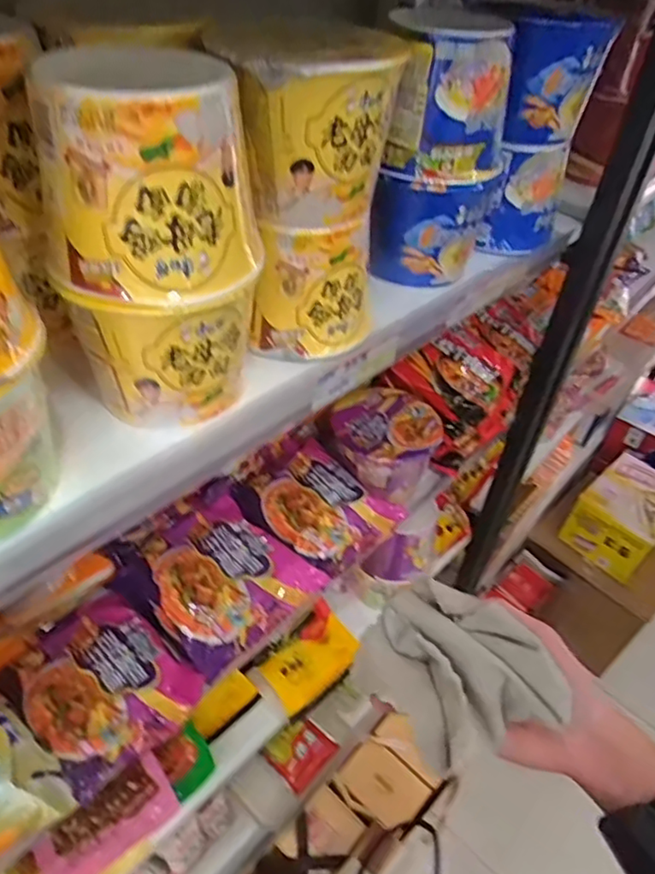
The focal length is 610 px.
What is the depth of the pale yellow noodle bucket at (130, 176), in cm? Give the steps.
Opposite edges: (144, 48), (144, 307)
Actual size ≈ 14.6 cm
Apparent size = 307 - 48 = 259 px
Distance = focal length · actual size / apparent size = 610 · 14.6 / 259 = 34.4 cm
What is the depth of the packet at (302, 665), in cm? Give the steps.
Opposite edges: (344, 625), (276, 698)
Actual size ≈ 15.1 cm
Apparent size = √((344 - 276)² + (698 - 625)²) = 100 px
Distance = focal length · actual size / apparent size = 610 · 15.1 / 100 = 92.1 cm
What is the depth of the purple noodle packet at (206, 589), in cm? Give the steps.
Opposite edges: (112, 547), (231, 663)
Actual size ≈ 17.3 cm
Apparent size = √((231 - 112)² + (663 - 547)²) = 166 px
Distance = focal length · actual size / apparent size = 610 · 17.3 / 166 = 63.6 cm
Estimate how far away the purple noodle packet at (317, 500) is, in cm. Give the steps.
Opposite edges: (266, 471), (368, 552)
Actual size ≈ 15.1 cm
Apparent size = √((368 - 266)² + (552 - 471)²) = 130 px
Distance = focal length · actual size / apparent size = 610 · 15.1 / 130 = 70.9 cm
